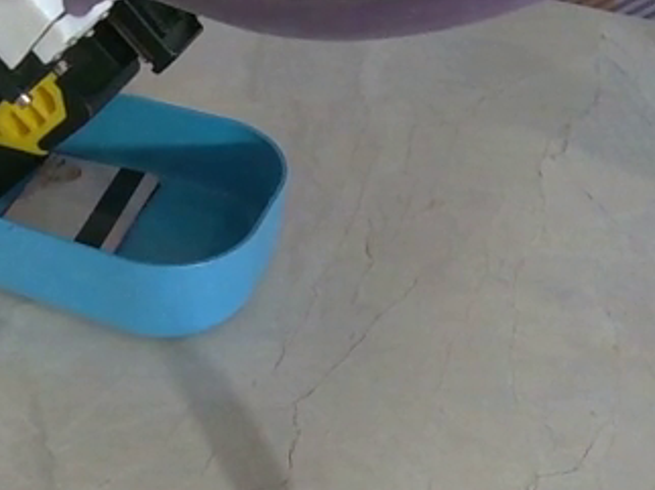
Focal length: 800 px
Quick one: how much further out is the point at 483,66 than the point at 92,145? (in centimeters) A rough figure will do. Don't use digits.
Fourteen centimetres
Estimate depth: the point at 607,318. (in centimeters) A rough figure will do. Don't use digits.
Thirty-five centimetres
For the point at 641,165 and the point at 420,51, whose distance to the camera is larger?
The point at 420,51
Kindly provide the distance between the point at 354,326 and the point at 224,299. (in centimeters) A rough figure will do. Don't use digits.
Six centimetres
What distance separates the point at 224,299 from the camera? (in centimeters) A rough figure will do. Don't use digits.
Thirty centimetres
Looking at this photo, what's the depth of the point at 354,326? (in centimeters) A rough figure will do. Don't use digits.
Thirty-three centimetres
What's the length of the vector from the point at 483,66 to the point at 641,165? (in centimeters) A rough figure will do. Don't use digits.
Twelve centimetres
